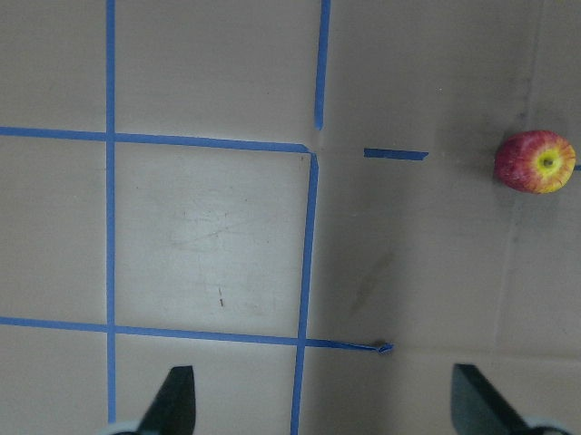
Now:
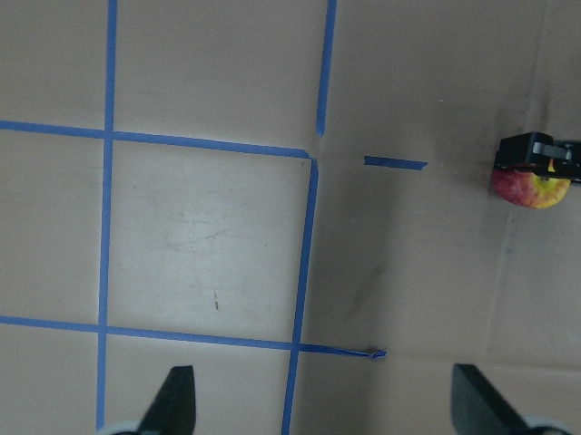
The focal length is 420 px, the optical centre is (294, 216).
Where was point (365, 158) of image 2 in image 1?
[365, 150]
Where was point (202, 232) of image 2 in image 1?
[205, 230]
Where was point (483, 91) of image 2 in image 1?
[482, 78]
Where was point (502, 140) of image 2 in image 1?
[504, 127]
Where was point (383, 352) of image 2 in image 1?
[390, 346]
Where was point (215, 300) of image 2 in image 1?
[220, 297]
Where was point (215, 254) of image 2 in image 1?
[218, 251]
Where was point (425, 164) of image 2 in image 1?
[426, 154]
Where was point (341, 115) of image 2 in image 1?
[339, 108]
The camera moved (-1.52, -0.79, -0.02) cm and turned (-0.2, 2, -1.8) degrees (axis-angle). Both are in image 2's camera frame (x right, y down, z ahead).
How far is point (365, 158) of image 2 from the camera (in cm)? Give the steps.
Match in image 1: (365, 150)
Lens distortion: small
With the camera's turn undone = (365, 150) rotated by (0.2, -2, 1.8) degrees = (352, 151)
Parallax in x = 352 - 365 = -13 px
Pixels from centre = 352 - 294 = 58 px
Depth = (focal length × move right - pixels from centre × move ahead) / parallax = (420 × (-1.52) - 58 × (-0.02)) / (-13) = (-638.4 - (-1.16)) / (-13) = -637.24 / (-13) = 49.0 cm
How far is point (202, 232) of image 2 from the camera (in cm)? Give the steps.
Match in image 1: (205, 230)
Lens distortion: small
With the camera's turn undone = (205, 230) rotated by (0.2, -2, 1.8) degrees = (189, 226)
Parallax in x = 189 - 202 = -13 px
Pixels from centre = 189 - 294 = -105 px
Depth = (focal length × move right - pixels from centre × move ahead) / parallax = (420 × (-1.52) - (-105) × (-0.02)) / (-13) = (-638.4 - 2.1) / (-13) = -640.5 / (-13) = 49.3 cm
